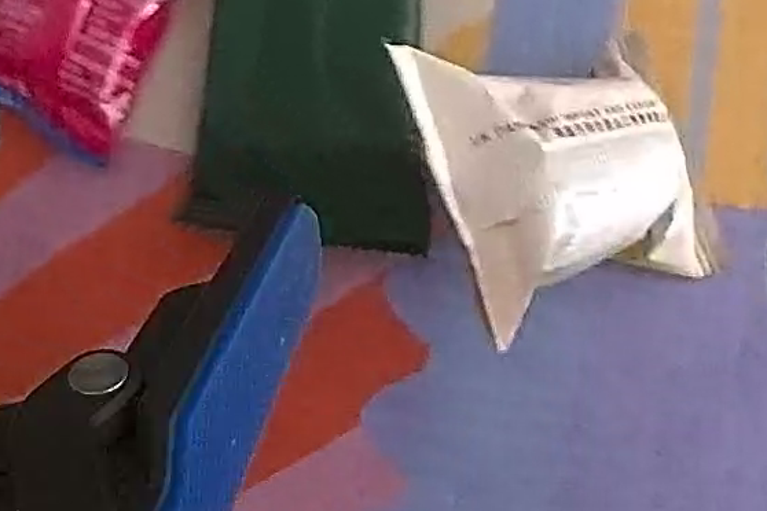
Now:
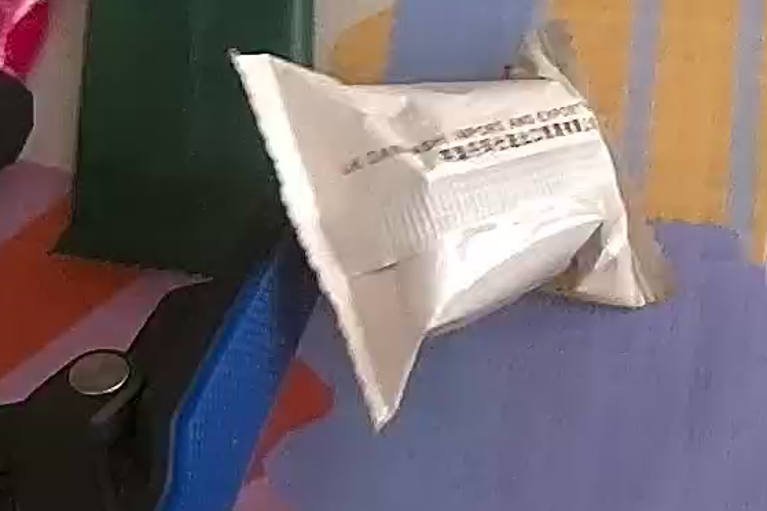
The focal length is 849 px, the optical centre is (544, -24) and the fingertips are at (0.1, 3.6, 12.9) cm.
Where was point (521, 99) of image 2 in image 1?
[612, 92]
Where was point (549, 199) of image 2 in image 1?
[636, 174]
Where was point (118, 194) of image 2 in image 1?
[241, 170]
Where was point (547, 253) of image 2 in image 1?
[632, 221]
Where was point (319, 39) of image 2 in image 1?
[426, 40]
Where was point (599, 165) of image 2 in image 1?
[673, 151]
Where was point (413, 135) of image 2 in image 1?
[530, 115]
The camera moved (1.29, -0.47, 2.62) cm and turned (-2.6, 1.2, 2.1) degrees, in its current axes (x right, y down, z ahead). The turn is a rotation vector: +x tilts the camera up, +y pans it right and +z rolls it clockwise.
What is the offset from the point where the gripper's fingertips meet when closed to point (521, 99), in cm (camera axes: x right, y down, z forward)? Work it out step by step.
In image 1: (612, 92)
Lens distortion: small
With the camera's turn undone = (612, 92) rotated by (2.6, -1.2, -2.1) degrees = (597, 51)
Shift in x = 597 − 521 = 76 px
Pixels from centre = 597 − 544 = 53 px
Depth = (focal length × move right − pixels from centre × move ahead) ÷ shift = (849 × 1.29 − 53 × 2.62) ÷ 76 = (1095.21 − 138.86) ÷ 76 = 956.35 ÷ 76 = 12.6 cm
Right of the camera = (x − centre x) × depth ÷ focal length = (521 − 544) × 12.6 ÷ 849 = -0.3 cm
Down from the camera = (y − centre y) × depth ÷ focal length = (99 − (-24)) × 12.6 ÷ 849 = 1.8 cm
From the fingertips = (right, down, depth) − fingertips = (-0.3, 1.8, 12.6) − (0.1, 3.6, 12.9) = (-0.4, -1.8, -0.3) cm
Between the fingers? no
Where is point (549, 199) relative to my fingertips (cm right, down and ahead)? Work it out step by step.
In image 1: (636, 174)
Lens distortion: small
With the camera's turn undone = (636, 174) rotated by (2.6, -1.2, -2.1) degrees = (624, 130)
Shift in x = 624 − 549 = 75 px
Pixels from centre = 624 − 544 = 80 px
Depth = (focal length × move right − pixels from centre × move ahead) ÷ shift = (849 × 1.29 − 80 × 2.62) ÷ 75 = (1095.21 − 209.6) ÷ 75 = 885.61 ÷ 75 = 11.8 cm
Right of the camera = (x − centre x) × depth ÷ focal length = (549 − 544) × 11.8 ÷ 849 = 0.1 cm
Down from the camera = (y − centre y) × depth ÷ focal length = (199 − (-24)) × 11.8 ÷ 849 = 3.1 cm
From the fingertips = (right, down, depth) − fingertips = (0.1, 3.1, 11.8) − (0.1, 3.6, 12.9) = (0.0, -0.5, -1.1) cm
Between the fingers? yes
